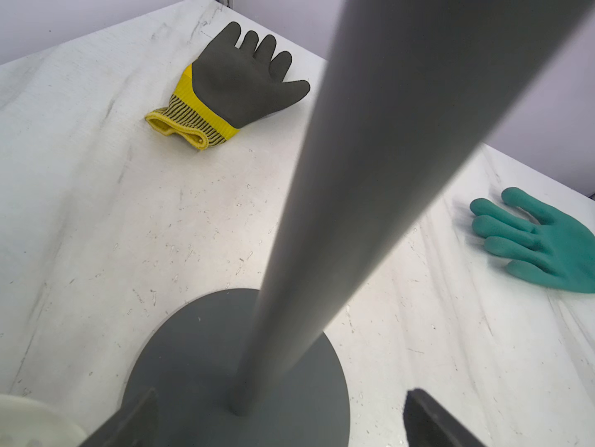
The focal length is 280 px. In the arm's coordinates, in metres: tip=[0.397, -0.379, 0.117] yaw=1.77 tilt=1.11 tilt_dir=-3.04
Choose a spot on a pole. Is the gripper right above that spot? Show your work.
Pole: at (431, 66)
Where the gripper would land: (257, 429)
Gap right in the picture ~ -0.001 m
Gap up in the picture ~ 0.020 m
Picture right, in the arm's axes = (cos(yaw), sin(yaw)) = (cos(1.77), sin(1.77)) = (-0.198, 0.980)
Picture up, in the arm's axes = (-sin(yaw), cos(yaw)) = (-0.980, -0.198)
Move = gap right * picture right + gap up * picture up = -0.001 * (-0.198, 0.980) + 0.020 * (-0.980, -0.198) = (-0.019, -0.005) m
Target = tip + move = (0.397, -0.379) + (-0.019, -0.005) = (0.378, -0.384) m
Distance to move = sqrt((-0.019)**2 + (-0.005)**2) = 0.01965 m
Lined up (within 0.02 m)? 0.01965 < 0.02, so yes
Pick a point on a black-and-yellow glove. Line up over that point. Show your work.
Black-and-yellow glove: at (232, 87)
Where the gripper would land: (257, 429)
Gap right in the picture ~ -0.049 m
Gap up in the picture ~ 0.299 m
Picture right, in the arm's axes = (cos(yaw), sin(yaw)) = (cos(1.77), sin(1.77)) = (-0.198, 0.980)
Picture up, in the arm's axes = (-sin(yaw), cos(yaw)) = (-0.980, -0.198)
Move = gap right * picture right + gap up * picture up = -0.049 * (-0.198, 0.980) + 0.299 * (-0.980, -0.198) = (-0.283, -0.107) m
Target = tip + move = (0.397, -0.379) + (-0.283, -0.107) = (0.114, -0.486) m
Distance to move = sqrt((-0.283)**2 + (-0.107)**2) = 0.303 m
Lined up to begin with (within 0.02 m)? 0.303 >= 0.02, so no
